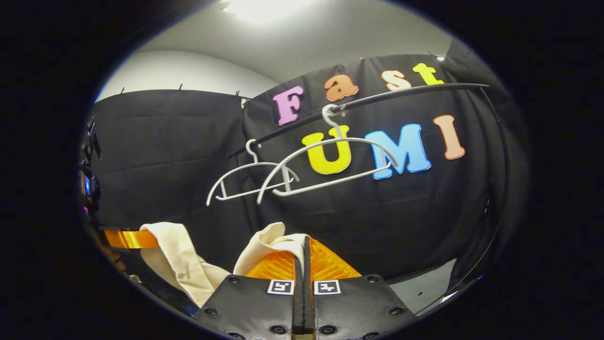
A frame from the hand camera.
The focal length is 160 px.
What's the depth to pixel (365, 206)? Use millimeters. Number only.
846
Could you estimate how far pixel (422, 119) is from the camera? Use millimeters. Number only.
615
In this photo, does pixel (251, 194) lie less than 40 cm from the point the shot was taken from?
No
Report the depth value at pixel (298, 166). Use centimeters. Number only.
100.6
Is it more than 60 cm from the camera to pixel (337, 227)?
Yes
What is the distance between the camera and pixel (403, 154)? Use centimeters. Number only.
69.9
